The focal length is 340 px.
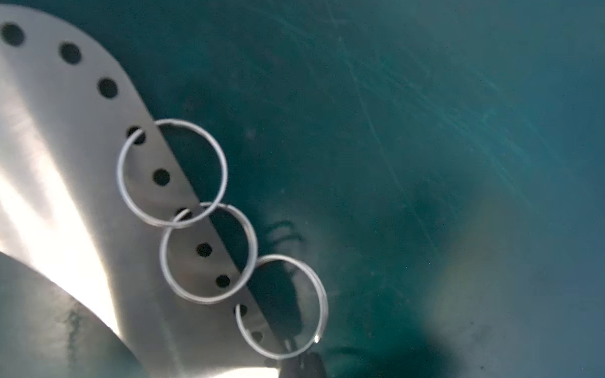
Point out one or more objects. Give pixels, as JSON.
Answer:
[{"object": "keyring", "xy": [124, 193]}]

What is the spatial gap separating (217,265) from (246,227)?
0.012 meters

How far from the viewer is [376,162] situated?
0.097 metres

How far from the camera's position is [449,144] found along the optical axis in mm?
103

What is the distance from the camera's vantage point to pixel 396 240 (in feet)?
0.353

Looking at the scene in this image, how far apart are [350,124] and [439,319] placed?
78 millimetres

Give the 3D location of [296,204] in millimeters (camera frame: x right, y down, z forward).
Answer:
(-2, 4, 93)

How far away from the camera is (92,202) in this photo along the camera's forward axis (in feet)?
0.251

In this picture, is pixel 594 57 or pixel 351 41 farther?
pixel 594 57

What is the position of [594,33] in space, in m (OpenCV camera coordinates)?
(0.093, -0.047, 0.106)

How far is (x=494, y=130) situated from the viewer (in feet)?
0.348

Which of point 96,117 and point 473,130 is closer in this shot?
point 96,117

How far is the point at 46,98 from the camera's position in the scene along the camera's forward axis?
0.067 meters

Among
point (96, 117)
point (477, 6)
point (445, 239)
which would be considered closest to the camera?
point (96, 117)

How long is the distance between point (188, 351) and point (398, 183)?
75 mm

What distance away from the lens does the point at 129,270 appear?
0.084m

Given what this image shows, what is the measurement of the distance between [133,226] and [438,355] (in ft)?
0.380

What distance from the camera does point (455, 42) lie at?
9.3 cm
